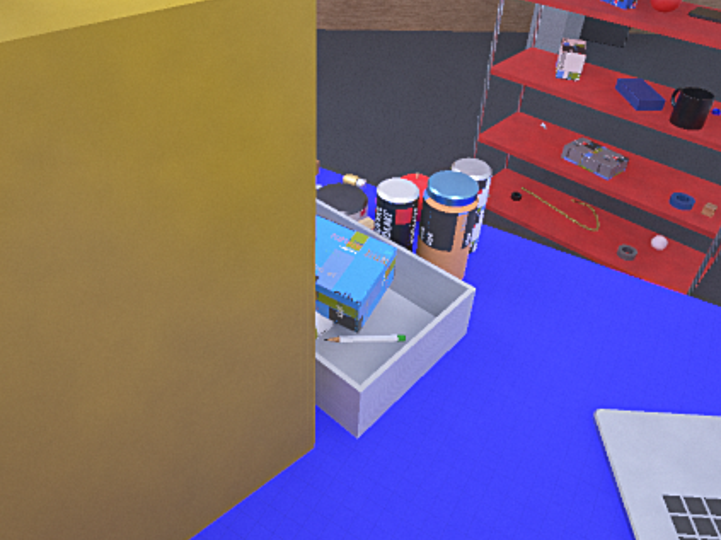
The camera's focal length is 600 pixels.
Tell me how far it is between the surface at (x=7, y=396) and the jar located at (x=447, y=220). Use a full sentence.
Measured point to point, the surface at (x=7, y=396) and the jar located at (x=447, y=220) are 20.2 inches apart.
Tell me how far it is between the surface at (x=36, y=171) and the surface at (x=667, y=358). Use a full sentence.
Measured point to point, the surface at (x=36, y=171) and the surface at (x=667, y=358) are 27.7 inches apart.
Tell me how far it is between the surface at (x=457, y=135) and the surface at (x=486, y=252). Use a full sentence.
Measured point to point, the surface at (x=457, y=135) and the surface at (x=486, y=252) are 66.0 inches apart.
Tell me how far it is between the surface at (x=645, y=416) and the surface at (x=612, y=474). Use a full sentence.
Measured point to point, the surface at (x=645, y=416) and the surface at (x=612, y=474) are 3.3 inches apart.
